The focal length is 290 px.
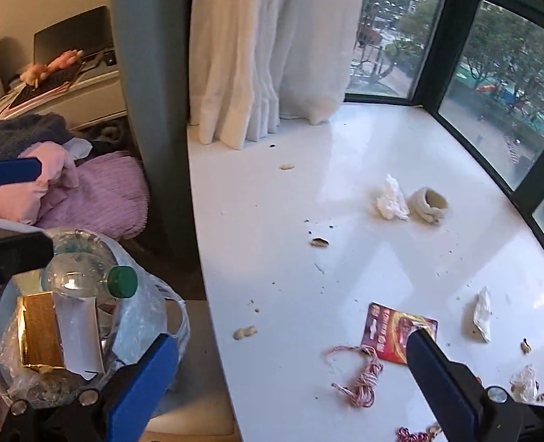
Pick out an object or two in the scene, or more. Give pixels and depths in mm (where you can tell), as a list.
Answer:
- red wrapper (394, 332): 360 mm
- clear bottle (78, 272)

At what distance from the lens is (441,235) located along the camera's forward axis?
48.7 cm

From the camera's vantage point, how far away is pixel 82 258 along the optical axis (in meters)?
0.30

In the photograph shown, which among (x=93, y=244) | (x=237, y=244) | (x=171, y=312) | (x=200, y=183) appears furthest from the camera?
(x=200, y=183)

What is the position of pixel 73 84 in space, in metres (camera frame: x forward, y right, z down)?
(0.610, -0.569, -0.411)

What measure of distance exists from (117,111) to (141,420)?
0.86 metres

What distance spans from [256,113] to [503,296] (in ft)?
2.03

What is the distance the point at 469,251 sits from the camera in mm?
466

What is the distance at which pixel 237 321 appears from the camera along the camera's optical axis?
0.37 m

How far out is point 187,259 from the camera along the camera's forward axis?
1.02m

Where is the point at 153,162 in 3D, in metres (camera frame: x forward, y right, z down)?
(0.675, -0.298, -0.153)

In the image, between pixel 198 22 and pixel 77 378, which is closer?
pixel 77 378

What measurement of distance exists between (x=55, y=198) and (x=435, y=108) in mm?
1128

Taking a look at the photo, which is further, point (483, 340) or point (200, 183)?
point (200, 183)

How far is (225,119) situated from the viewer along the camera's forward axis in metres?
0.60

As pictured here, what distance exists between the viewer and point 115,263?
0.30 meters

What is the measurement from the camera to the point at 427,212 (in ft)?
1.61

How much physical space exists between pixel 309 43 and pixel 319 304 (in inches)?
20.44
